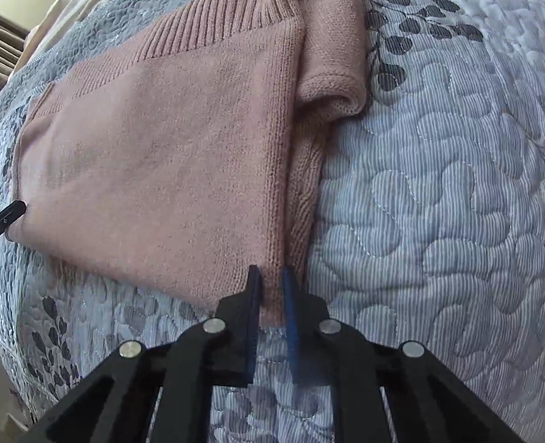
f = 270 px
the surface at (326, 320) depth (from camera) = 8.3 centimeters.
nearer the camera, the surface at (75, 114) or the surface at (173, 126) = The surface at (173, 126).
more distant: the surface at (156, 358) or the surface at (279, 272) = The surface at (279, 272).
